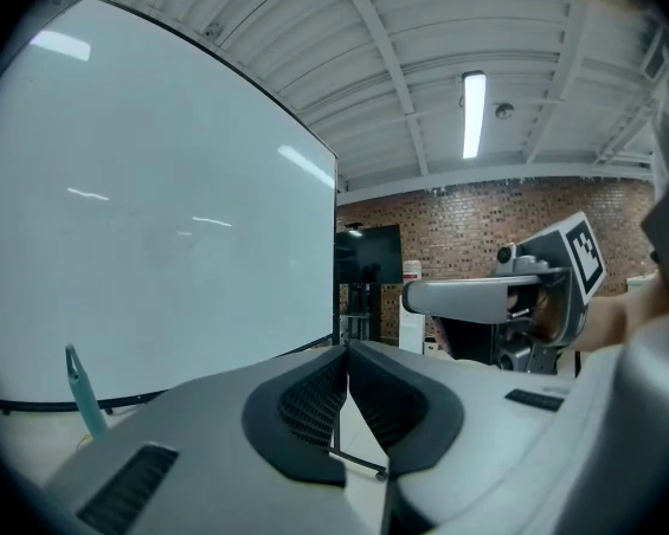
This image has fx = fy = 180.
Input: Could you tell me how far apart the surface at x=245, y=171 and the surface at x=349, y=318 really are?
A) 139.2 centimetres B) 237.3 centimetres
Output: B
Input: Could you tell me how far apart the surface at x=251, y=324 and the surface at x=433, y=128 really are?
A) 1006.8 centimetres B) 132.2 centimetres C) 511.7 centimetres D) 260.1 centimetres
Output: D
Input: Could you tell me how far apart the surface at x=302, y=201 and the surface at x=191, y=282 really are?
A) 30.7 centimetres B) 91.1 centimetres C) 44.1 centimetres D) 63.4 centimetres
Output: C
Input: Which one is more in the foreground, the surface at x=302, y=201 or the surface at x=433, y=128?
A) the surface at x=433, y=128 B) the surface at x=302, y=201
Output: B
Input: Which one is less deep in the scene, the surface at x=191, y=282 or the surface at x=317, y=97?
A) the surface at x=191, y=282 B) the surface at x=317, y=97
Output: A
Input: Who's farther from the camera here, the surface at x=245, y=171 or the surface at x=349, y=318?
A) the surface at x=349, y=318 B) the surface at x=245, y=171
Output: A
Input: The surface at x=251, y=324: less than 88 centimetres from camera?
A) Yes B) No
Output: A
